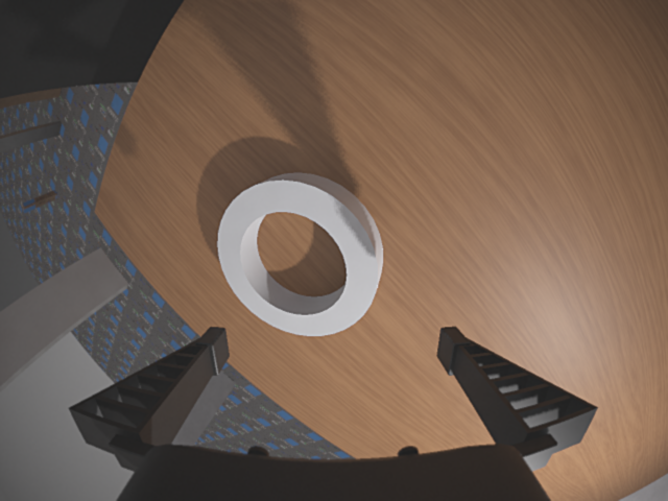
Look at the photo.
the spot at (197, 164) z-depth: 20.7 cm
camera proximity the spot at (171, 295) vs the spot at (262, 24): The spot at (262, 24)
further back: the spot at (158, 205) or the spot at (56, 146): The spot at (56, 146)
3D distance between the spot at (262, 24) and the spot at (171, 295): 26.7 cm
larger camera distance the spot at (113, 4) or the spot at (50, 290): The spot at (50, 290)
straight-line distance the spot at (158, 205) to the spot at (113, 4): 41.0 cm
